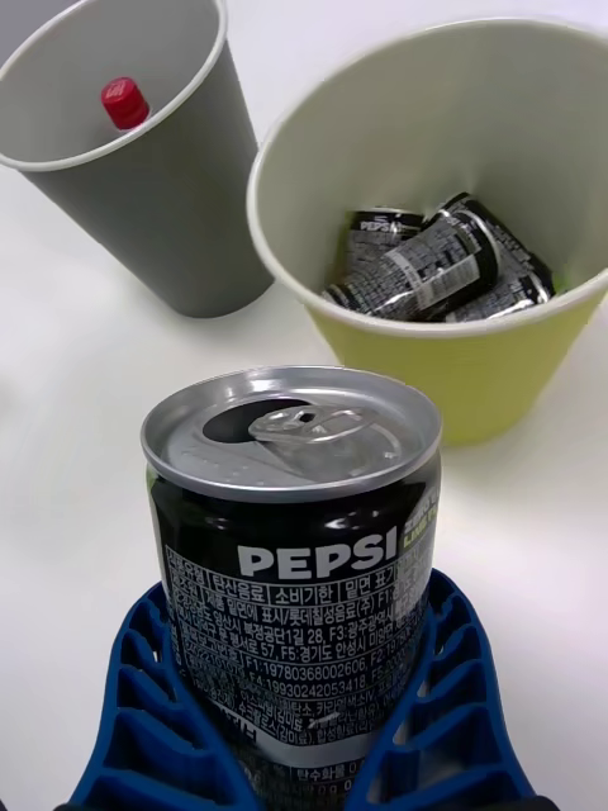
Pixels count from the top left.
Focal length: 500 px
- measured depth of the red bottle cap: 368 millimeters
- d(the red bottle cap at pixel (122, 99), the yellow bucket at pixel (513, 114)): 277 millimeters
